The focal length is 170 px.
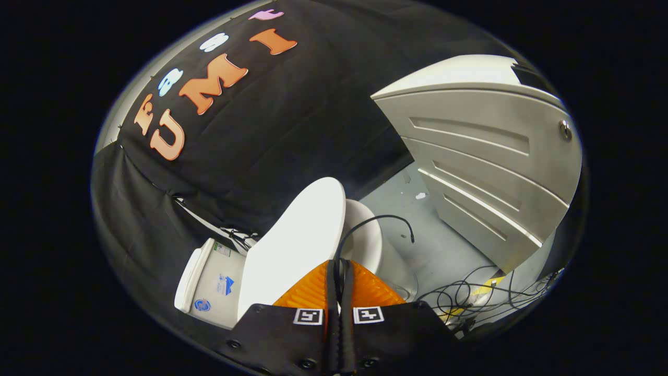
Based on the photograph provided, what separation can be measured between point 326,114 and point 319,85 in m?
0.215

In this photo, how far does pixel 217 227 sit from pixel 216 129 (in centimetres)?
105.1

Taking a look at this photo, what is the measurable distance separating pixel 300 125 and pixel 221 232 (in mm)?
1326

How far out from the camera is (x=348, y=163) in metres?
1.149

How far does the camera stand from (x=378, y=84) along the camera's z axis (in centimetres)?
81.7

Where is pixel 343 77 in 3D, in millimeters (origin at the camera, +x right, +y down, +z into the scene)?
(25, -760, 759)

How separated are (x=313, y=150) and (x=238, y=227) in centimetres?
107.5

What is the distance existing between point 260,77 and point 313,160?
28.26 inches

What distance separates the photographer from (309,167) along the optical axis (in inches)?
43.36

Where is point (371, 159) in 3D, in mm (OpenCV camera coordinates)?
(228, -256, 1153)

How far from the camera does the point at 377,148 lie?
3.634ft

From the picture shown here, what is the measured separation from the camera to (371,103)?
895 mm

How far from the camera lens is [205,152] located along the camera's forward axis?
32.63 inches

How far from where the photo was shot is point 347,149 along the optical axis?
107.3cm

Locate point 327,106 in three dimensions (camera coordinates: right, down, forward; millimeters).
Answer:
(-64, -564, 869)

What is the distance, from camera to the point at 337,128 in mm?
969

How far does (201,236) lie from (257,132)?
1109 mm

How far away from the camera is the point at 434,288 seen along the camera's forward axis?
38.2cm

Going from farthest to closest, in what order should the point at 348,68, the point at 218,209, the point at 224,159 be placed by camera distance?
the point at 218,209, the point at 224,159, the point at 348,68

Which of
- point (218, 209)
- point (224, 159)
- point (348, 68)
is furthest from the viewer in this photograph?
point (218, 209)

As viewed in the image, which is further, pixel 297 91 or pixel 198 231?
pixel 198 231

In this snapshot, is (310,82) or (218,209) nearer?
(310,82)
